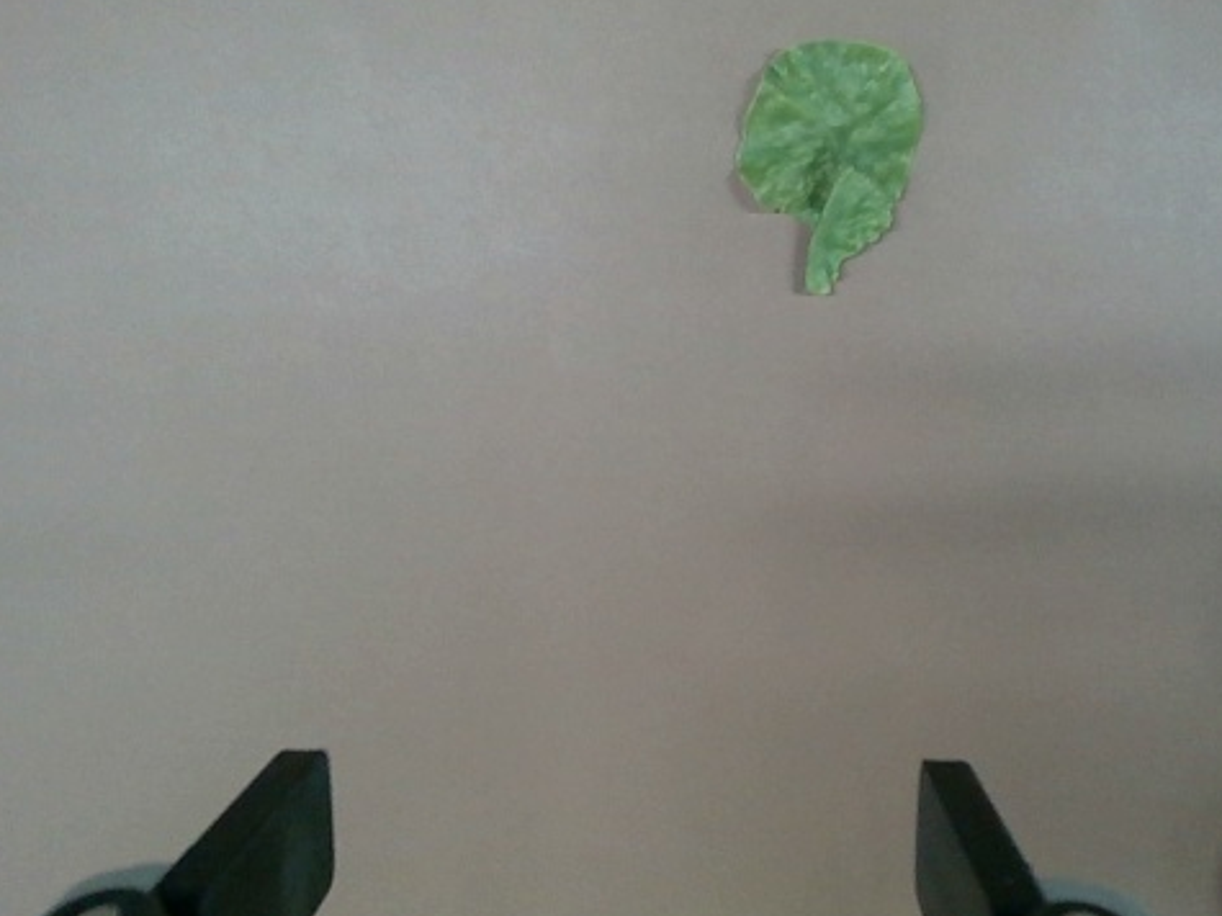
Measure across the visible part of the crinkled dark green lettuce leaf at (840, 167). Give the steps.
Physical size ~ 10.2 cm
Edge pixels: (741, 140), (905, 185)
Size in the image = sqrt((905 - 741)**2 + (185 - 140)**2) = 170 px
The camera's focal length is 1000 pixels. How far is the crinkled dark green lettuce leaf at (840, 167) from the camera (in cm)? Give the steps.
Depth = focal length * physical size / size in the image = 1000 * 10.2 / 170 = 60.0 cm
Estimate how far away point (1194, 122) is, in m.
0.602
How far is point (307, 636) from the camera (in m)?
0.653
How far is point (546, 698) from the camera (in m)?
0.661
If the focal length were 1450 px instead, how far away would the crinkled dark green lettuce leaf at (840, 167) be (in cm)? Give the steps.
Depth = focal length * physical size / size in the image = 1450 * 10.2 / 170 = 87.0 cm
